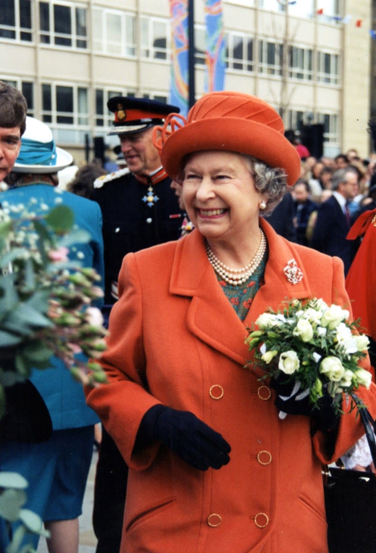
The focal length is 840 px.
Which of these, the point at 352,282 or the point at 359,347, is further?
the point at 352,282

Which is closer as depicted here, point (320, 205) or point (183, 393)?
point (183, 393)

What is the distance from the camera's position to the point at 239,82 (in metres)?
33.8

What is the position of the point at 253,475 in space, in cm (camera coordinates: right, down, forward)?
(19, 57, 239)

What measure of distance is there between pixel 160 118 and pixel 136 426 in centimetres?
263

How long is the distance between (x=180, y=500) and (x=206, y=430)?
0.28 m

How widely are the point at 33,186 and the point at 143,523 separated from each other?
1738 mm

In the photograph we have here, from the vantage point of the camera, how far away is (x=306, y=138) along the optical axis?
17.6 m

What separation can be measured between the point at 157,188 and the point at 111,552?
6.24 ft

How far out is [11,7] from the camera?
1705 centimetres

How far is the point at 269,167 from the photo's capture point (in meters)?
2.59

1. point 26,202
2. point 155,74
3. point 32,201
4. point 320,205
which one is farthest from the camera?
point 155,74

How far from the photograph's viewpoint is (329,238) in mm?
9250

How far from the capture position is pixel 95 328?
4.25 feet

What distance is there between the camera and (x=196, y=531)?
2.37 meters

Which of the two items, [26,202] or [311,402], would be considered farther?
[26,202]

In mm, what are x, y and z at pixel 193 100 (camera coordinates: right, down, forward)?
(52, -1704, 8133)

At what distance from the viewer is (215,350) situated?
2457 millimetres

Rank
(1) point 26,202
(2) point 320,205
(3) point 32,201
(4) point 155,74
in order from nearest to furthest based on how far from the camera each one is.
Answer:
(3) point 32,201
(1) point 26,202
(2) point 320,205
(4) point 155,74

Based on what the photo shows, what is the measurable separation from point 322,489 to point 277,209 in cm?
398

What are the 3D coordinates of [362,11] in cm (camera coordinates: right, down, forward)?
(656, -1001, 3172)

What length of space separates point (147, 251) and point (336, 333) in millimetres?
703

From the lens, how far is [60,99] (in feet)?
93.4
